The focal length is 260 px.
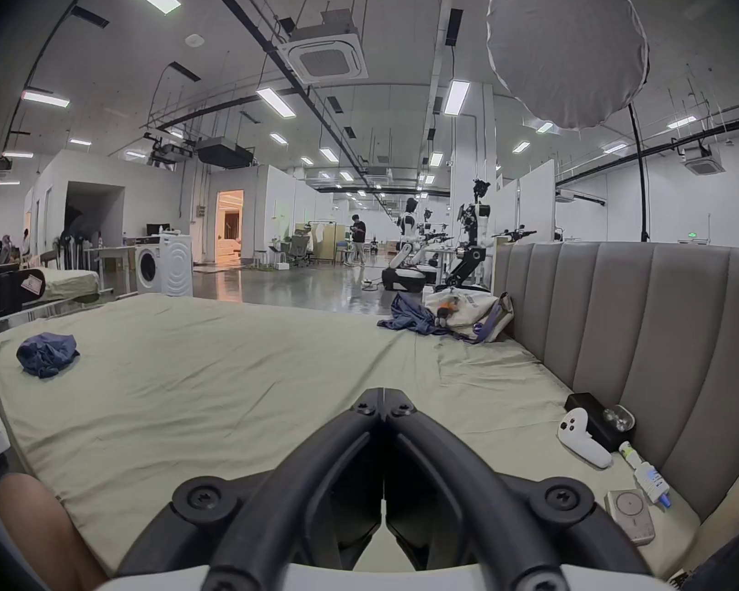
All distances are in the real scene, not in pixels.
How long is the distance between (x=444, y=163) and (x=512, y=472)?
789.0 centimetres

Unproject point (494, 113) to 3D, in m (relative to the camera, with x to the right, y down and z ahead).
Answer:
(3.328, -4.905, 5.343)

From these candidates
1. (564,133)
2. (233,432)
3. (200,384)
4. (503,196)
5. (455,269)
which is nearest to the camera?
(233,432)

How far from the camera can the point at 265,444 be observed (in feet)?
1.130

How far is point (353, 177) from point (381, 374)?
8.076 m

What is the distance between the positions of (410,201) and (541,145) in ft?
17.697

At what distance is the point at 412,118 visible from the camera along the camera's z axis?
20.337ft

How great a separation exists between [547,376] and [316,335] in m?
0.710

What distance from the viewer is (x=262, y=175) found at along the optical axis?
648.4 cm

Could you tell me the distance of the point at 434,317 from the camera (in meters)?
0.978

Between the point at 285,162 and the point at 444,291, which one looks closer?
the point at 444,291

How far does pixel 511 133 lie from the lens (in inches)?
223.90

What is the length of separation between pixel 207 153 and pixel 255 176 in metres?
1.627

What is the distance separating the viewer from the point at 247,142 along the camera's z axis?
21.021 ft

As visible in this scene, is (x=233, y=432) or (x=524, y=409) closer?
(x=233, y=432)

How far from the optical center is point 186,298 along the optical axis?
1.209 meters

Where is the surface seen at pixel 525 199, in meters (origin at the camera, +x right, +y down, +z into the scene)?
(1.925, -1.188, 2.704)

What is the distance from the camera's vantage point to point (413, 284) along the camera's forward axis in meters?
4.194

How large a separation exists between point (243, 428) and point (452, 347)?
627 millimetres

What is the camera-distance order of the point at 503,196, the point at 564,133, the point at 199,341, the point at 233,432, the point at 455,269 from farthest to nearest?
the point at 564,133, the point at 503,196, the point at 455,269, the point at 199,341, the point at 233,432

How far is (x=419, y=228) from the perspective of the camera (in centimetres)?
450.7

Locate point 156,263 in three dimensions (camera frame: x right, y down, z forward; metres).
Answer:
(-2.545, -0.344, 2.420)

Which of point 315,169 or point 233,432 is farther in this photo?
point 315,169
